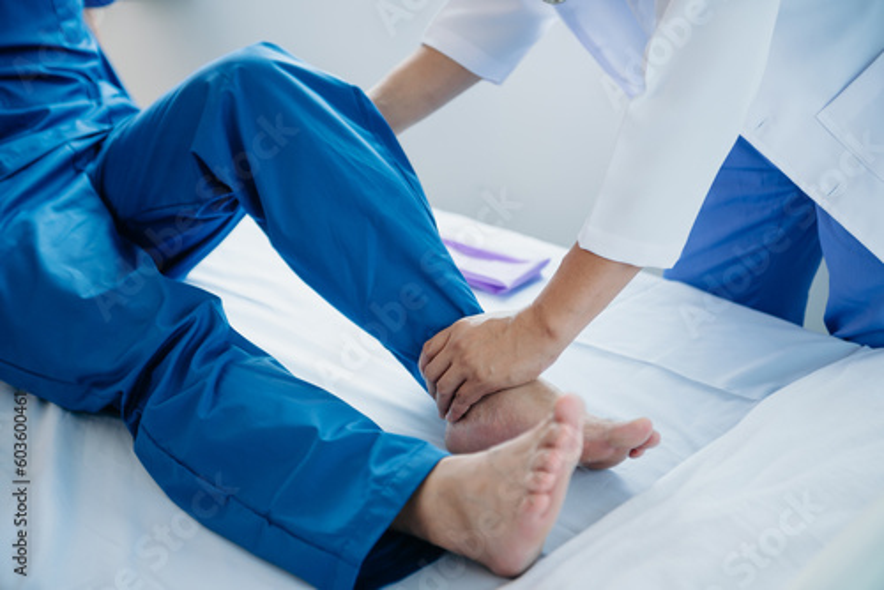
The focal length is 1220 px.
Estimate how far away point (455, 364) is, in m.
1.293
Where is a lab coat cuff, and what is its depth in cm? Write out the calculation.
Location: (630, 248)
Edges: (579, 237), (678, 258)
Size in the image = √((678 − 579)² + (258 − 237)²) = 101 px
Physical size ≈ 10.5 cm
Distance from the camera = focal length × physical size ÷ size in the image = 1220 × 10.5 ÷ 101 = 126.8 cm
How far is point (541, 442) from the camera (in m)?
1.094
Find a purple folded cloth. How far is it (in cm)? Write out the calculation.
Location: (494, 267)
Edges: (451, 257), (536, 278)
Size in the image = √((536 − 451)² + (278 − 257)²) = 88 px
Physical size ≈ 12.6 cm
Distance from the camera = focal length × physical size ÷ size in the image = 1220 × 12.6 ÷ 88 = 174.7 cm
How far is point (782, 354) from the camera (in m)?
1.516
